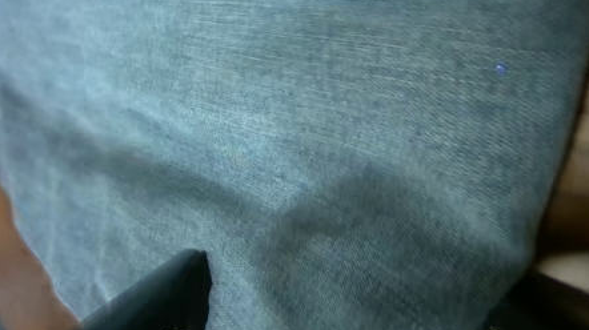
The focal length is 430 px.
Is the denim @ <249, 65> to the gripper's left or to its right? The denim @ <249, 65> is positioned to the gripper's left.
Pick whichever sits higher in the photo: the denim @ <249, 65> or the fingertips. In the photo, the denim @ <249, 65> appears higher than the fingertips.
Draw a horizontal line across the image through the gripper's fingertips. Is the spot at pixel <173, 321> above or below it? In the image, the spot at pixel <173, 321> is below the gripper's fingertips.
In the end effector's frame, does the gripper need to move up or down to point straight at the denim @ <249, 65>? In the end effector's frame, pointing straight at the denim @ <249, 65> requires the gripper to move up.
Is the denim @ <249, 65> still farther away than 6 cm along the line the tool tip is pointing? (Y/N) N
